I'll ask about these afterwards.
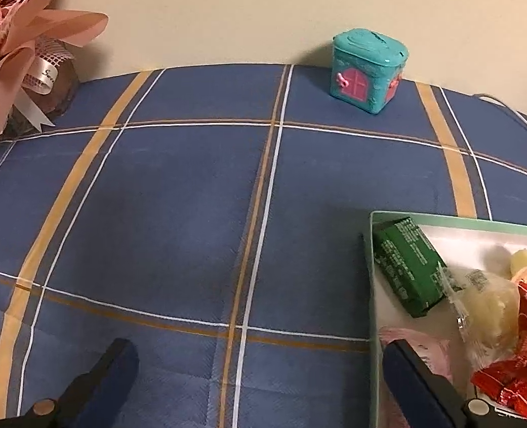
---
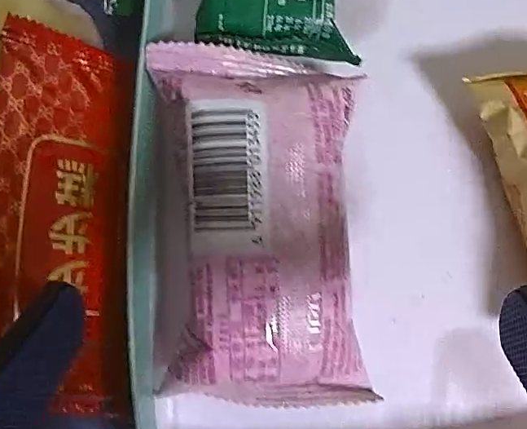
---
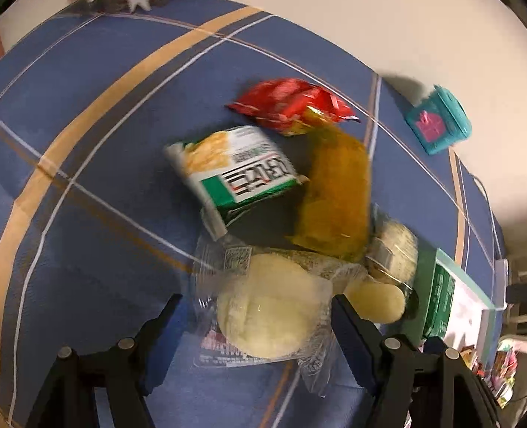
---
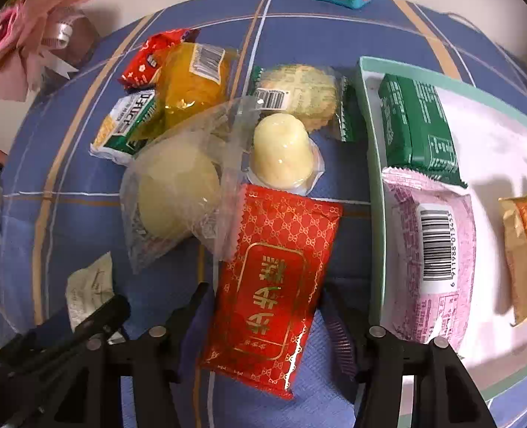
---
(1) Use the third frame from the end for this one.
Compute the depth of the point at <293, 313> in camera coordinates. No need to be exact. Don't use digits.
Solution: Thirteen centimetres
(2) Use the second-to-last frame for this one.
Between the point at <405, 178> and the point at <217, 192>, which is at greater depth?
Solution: The point at <405, 178>
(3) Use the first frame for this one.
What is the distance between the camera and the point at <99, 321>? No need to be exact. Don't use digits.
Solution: Twenty-two centimetres
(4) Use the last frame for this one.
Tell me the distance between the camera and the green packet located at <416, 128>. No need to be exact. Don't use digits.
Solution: Ten centimetres
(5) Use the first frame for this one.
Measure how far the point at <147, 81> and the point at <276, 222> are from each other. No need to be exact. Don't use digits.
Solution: Thirty-four centimetres
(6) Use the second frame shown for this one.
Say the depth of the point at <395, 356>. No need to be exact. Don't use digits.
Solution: Sixteen centimetres
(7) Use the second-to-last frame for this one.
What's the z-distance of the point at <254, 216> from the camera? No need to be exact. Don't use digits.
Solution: Fourteen centimetres
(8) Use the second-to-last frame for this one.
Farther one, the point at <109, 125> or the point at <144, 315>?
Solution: The point at <109, 125>
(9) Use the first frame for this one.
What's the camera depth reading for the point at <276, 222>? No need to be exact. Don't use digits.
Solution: Twenty-seven centimetres
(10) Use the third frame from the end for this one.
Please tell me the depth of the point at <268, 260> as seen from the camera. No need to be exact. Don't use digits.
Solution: Thirteen centimetres
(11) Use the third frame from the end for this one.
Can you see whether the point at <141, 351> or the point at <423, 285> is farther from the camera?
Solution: The point at <423, 285>
